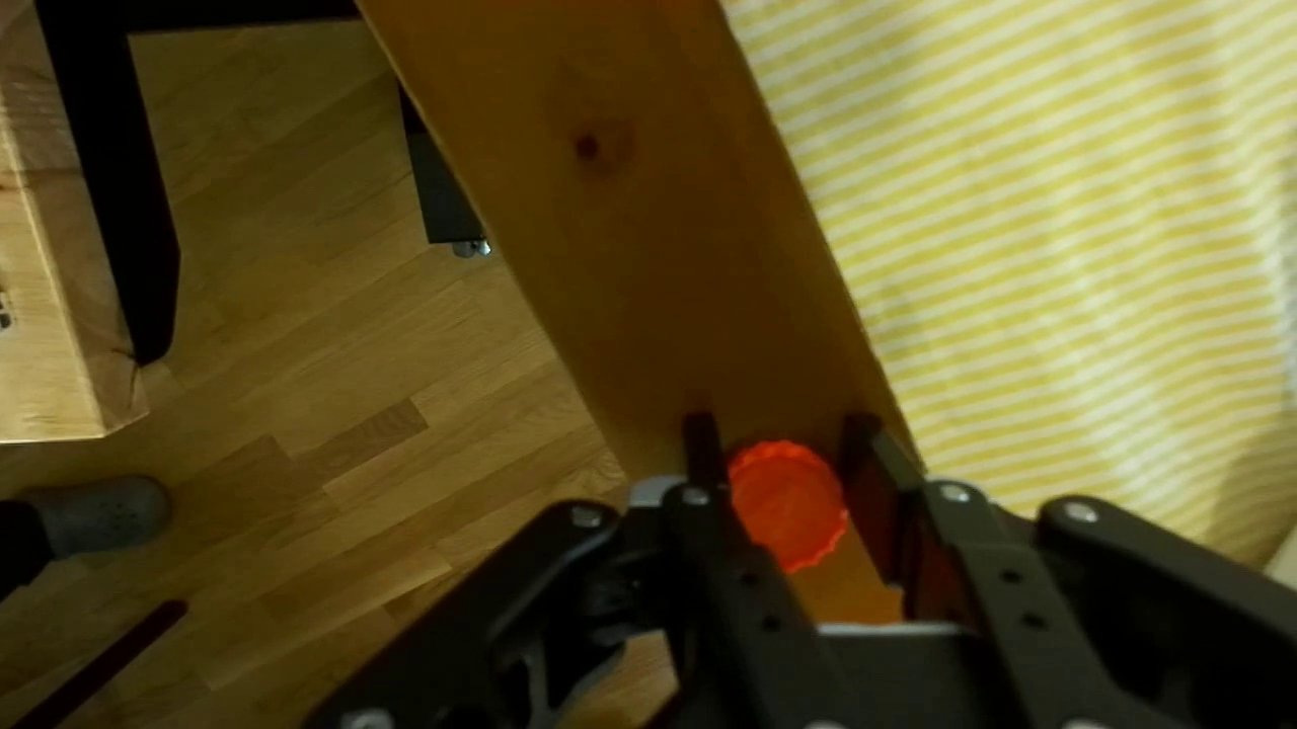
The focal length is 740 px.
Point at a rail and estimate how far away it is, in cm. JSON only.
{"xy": [688, 233], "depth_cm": 15.8}
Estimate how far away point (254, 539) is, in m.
1.20
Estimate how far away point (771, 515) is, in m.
0.17
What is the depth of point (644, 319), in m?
0.16
